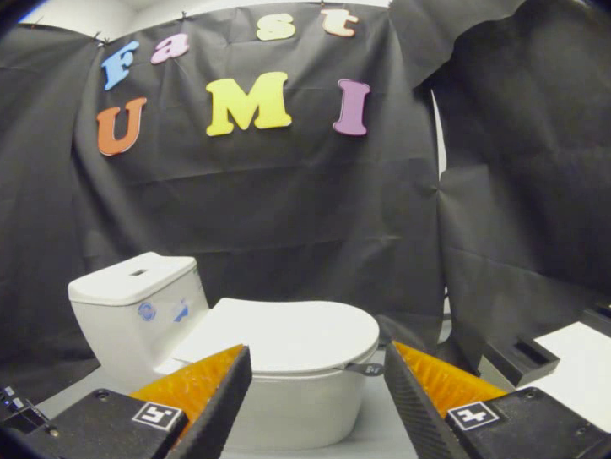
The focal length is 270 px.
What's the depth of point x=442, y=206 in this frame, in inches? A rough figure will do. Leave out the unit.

40

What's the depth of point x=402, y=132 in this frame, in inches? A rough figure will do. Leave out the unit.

41

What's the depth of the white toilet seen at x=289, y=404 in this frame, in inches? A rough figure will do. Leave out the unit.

16

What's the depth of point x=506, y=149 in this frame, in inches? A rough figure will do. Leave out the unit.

23

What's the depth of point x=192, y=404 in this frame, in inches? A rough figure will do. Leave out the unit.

3

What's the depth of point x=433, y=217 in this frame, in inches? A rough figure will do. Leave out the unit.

41

